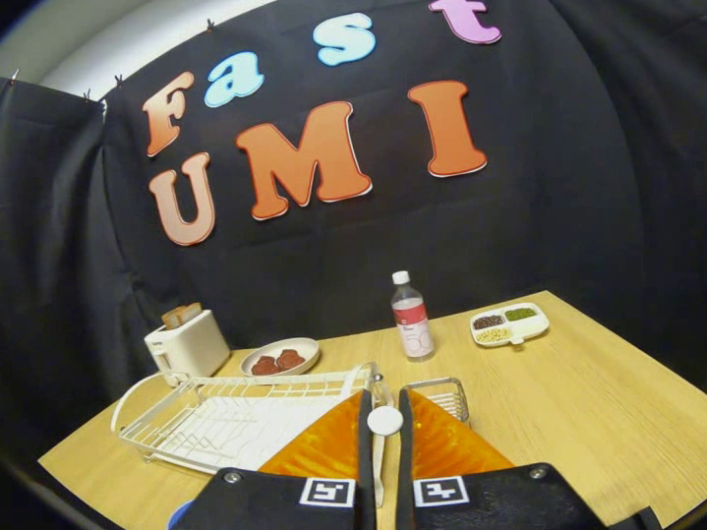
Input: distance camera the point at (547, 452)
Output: 243 mm
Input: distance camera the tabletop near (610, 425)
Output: 231 mm
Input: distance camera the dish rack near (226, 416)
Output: 482 mm
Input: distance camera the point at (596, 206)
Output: 665 mm
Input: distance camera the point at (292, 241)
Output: 848 mm
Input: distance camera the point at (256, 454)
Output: 364 mm
